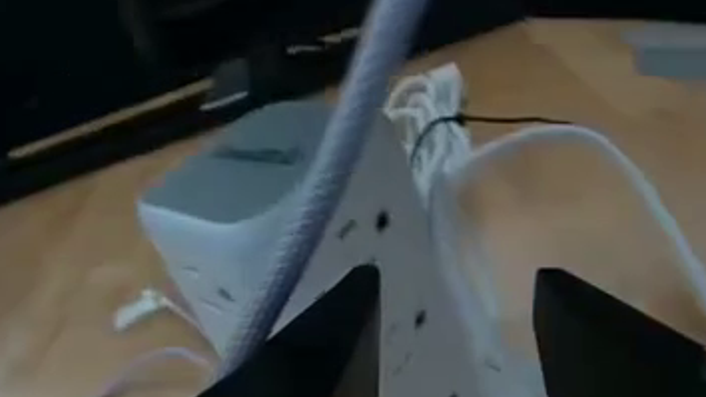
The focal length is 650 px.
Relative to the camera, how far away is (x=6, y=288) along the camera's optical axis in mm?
510

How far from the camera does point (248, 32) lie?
140 millimetres

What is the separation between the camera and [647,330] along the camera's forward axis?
0.256 ft

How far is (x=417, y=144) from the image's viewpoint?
0.415 m

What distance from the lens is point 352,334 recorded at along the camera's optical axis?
0.264 feet

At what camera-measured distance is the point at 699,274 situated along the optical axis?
0.913 feet

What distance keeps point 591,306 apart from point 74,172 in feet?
2.192

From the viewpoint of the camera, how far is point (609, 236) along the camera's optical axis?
325 mm

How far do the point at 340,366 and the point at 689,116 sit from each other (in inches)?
15.35

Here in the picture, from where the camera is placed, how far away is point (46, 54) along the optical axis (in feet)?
3.867

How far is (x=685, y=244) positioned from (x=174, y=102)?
1.850 feet

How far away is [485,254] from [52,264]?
1.157ft

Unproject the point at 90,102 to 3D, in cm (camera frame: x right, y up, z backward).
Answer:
(-48.1, 17.7, -121.6)

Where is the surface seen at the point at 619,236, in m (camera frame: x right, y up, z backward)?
(0.136, -0.019, -0.322)

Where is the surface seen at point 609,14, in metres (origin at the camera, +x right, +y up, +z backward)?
(0.049, 0.035, -0.120)

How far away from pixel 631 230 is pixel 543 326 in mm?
251

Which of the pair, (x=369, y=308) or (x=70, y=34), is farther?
(x=70, y=34)

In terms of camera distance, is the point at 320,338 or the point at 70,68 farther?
the point at 70,68

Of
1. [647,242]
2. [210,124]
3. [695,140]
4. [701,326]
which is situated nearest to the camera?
[701,326]

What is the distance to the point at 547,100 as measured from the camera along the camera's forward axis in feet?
1.543

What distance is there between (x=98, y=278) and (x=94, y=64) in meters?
0.820

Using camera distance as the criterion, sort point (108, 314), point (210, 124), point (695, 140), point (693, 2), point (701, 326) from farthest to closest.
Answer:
point (210, 124) > point (108, 314) > point (695, 140) > point (701, 326) > point (693, 2)

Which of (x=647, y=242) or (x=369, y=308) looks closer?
(x=369, y=308)
